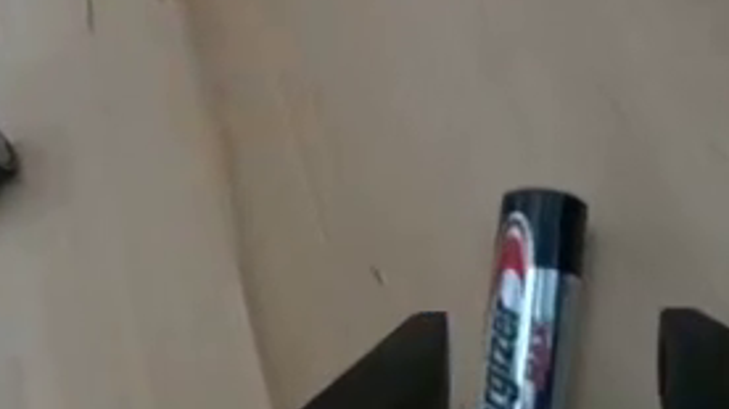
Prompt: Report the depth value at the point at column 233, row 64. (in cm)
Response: 17.8 centimetres.

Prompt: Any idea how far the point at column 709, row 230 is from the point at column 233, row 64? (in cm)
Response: 9.9 centimetres.

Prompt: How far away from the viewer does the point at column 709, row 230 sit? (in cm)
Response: 13.1 centimetres.

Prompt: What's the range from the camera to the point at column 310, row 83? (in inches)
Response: 6.7 inches.

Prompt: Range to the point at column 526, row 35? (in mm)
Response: 155 millimetres.

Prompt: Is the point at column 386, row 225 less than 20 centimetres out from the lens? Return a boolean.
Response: True

